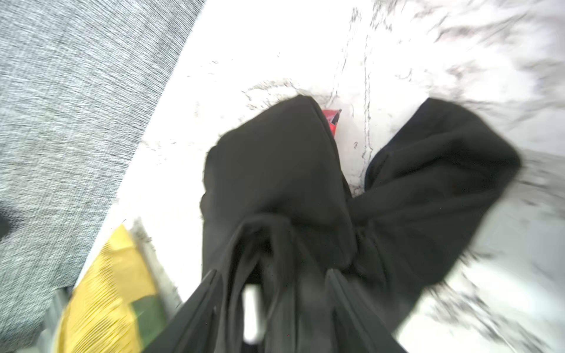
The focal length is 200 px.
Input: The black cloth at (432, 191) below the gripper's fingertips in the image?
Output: no
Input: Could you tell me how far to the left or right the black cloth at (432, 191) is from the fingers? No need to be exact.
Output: 11 centimetres to the right
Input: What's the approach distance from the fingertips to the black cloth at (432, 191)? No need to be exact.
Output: 5 centimetres
